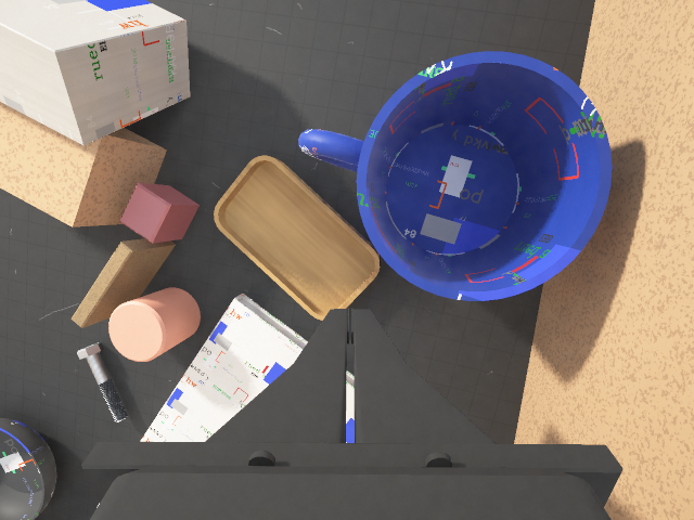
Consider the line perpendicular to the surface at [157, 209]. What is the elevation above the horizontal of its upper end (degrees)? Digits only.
89

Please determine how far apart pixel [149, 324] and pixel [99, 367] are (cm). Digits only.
7.9

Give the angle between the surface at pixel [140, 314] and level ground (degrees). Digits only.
0

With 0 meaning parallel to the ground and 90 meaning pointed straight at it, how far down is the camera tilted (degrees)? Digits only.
78

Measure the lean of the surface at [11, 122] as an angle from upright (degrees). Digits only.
90

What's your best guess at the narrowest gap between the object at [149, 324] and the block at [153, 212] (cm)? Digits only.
3.2

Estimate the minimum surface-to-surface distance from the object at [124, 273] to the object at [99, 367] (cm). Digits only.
3.2

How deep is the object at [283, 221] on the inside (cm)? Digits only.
0.8

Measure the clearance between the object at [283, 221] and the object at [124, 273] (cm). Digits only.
3.5

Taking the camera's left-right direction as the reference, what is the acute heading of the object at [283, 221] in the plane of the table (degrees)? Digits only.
42

